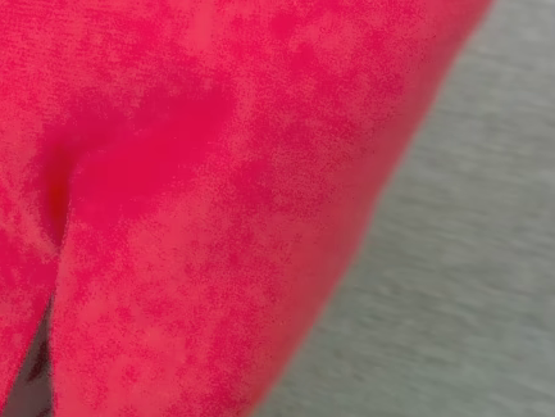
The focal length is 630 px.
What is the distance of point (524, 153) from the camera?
143 millimetres

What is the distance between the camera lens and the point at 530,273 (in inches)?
5.56

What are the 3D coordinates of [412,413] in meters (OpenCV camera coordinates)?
(0.027, 0.043, 0.140)

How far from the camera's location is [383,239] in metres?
0.14

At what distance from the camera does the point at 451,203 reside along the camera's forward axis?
0.14 m

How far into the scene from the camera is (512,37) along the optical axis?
0.14m

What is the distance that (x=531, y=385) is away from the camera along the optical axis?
14.0 cm

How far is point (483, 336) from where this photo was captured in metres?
0.14

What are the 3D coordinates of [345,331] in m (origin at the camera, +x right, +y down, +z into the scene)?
(0.014, 0.026, 0.141)

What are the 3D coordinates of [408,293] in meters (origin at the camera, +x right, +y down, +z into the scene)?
(0.026, 0.018, 0.141)

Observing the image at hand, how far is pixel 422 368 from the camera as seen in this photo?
140 mm

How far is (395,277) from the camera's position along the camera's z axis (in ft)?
0.46
